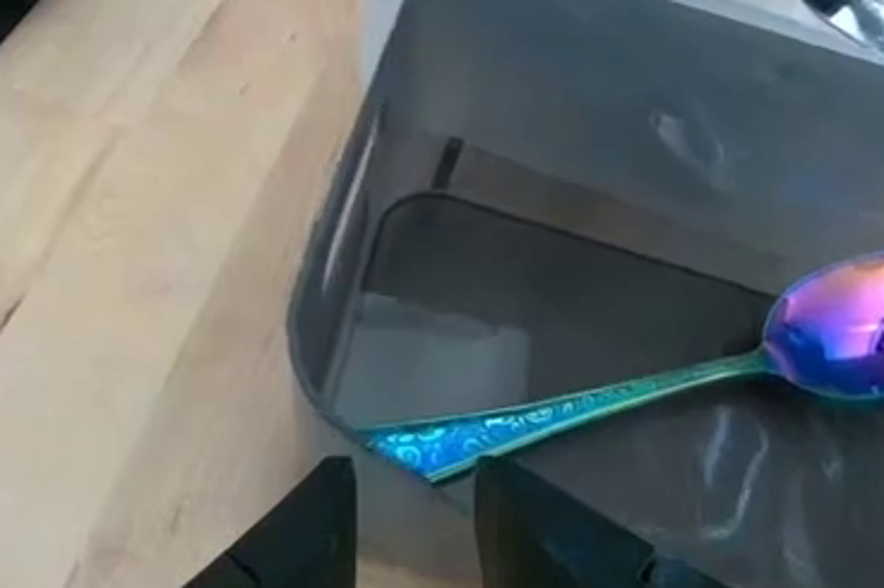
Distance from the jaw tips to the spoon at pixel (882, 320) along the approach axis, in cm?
That'd be 10.7 centimeters.
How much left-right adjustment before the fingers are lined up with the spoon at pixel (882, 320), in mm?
My estimate is 135 millimeters to the right.
